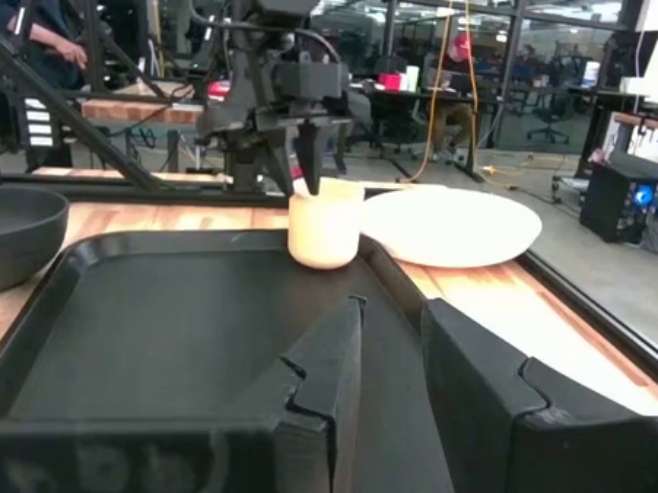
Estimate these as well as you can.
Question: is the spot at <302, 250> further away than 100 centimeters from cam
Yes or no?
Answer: No

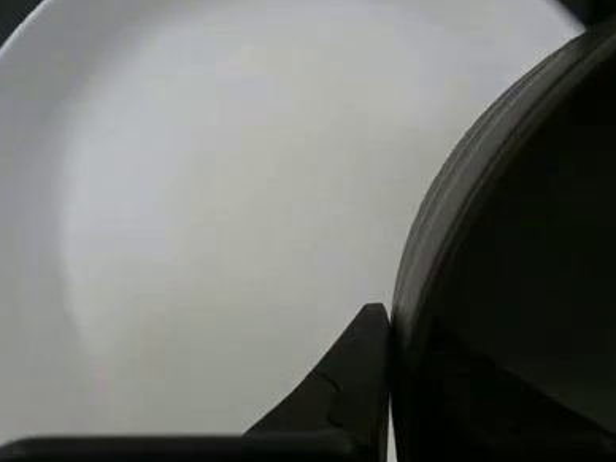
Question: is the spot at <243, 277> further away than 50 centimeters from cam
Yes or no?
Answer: No

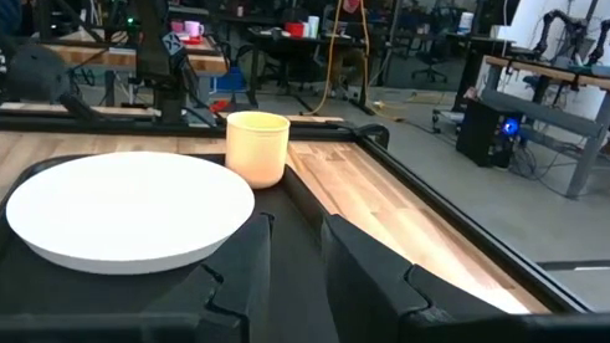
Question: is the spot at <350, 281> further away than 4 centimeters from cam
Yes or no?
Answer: Yes

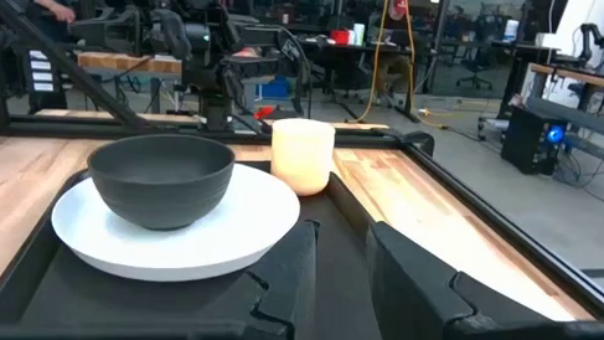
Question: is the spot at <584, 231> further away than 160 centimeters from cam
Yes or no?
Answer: Yes

